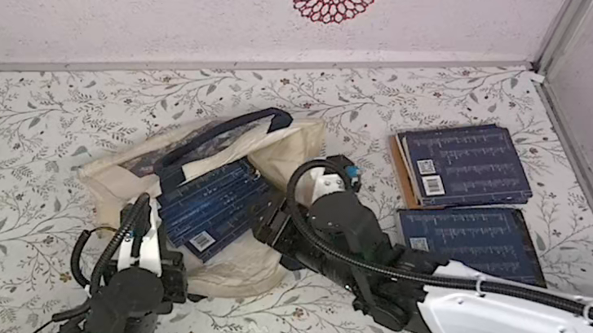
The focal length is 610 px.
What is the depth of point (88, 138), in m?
1.124
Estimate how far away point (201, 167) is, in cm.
81.1
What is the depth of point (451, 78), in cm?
122.7
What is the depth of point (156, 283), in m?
0.630
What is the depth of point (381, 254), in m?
0.655
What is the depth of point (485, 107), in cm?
117.7
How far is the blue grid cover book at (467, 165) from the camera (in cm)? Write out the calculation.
Opposite edges: (412, 167), (522, 163)
Real size ~ 18.9 cm
Apparent size = sqrt((522 - 412)**2 + (167 - 163)**2) = 110 px
Depth = focal length * real size / apparent size = 610 * 18.9 / 110 = 104.8 cm
